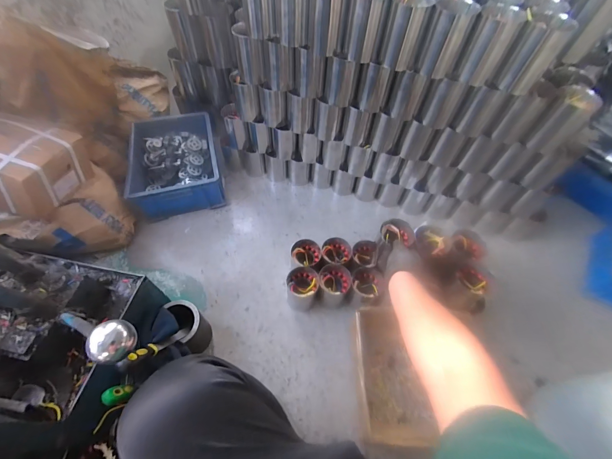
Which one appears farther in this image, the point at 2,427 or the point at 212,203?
the point at 212,203

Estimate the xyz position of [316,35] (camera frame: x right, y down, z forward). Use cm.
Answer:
(2.6, -46.7, 69.7)

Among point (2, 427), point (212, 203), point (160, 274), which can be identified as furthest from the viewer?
point (212, 203)

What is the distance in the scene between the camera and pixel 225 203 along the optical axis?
1.077m

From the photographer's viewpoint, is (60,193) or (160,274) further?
(160,274)

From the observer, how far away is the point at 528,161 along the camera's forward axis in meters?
0.800

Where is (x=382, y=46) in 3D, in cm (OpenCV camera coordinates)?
(17.9, -43.0, 67.8)

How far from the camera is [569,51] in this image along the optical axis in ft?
2.597

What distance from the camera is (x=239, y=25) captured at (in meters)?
0.757

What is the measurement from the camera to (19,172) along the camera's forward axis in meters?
0.679

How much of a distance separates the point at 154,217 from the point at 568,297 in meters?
1.398

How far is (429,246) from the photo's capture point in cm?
75.7

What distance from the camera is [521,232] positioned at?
978 millimetres

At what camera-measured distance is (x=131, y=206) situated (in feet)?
3.353

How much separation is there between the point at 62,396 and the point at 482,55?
107.5cm

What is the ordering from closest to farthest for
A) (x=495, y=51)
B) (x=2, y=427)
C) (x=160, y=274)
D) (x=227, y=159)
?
1. (x=2, y=427)
2. (x=495, y=51)
3. (x=160, y=274)
4. (x=227, y=159)

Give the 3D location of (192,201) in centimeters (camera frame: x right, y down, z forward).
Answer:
(-38.8, -9.6, 98.6)

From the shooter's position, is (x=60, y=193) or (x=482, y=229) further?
(x=482, y=229)

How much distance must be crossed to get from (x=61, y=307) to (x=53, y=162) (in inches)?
17.02

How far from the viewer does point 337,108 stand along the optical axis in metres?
0.841

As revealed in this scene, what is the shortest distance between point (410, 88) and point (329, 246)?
1.590 ft

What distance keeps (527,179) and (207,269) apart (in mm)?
1011

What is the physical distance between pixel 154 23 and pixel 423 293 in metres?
1.782
